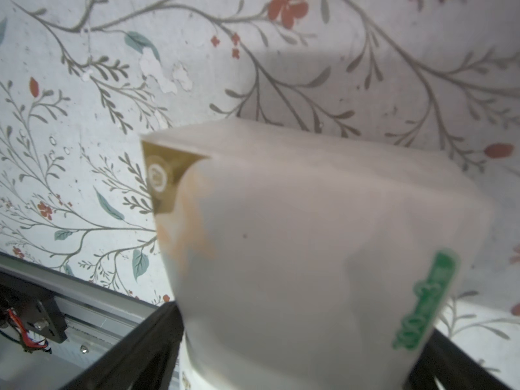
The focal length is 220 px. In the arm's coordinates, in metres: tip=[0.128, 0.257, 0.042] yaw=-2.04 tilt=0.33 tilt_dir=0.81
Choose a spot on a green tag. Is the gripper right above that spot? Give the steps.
Green tag: pixel (409, 340)
Spot straight below the gripper: (303, 265)
Gap right in the image ≈ 0.042 m
Gap up in the image ≈ 0.023 m (measured parallel to the ground, though from here the point appears below the landing spot)
Image right, in the arm's axes = (cos(yaw), sin(yaw)) = (cos(-2.04), sin(-2.04)) = (-0.452, -0.892)
Image up, in the arm's axes = (-sin(yaw), cos(yaw)) = (0.892, -0.452)
Move = gap right × image right + gap up × image up = 0.042 × (-0.452, -0.892) + 0.023 × (0.892, -0.452) = (0.002, -0.048) m
Target = tip + move = (0.128, 0.257) + (0.002, -0.048) = (0.130, 0.209) m
Length of the move = √(0.002² + (-0.048)²) = 0.048 m
Lined up (within 0.02 m)? 0.048 ≥ 0.02, so no
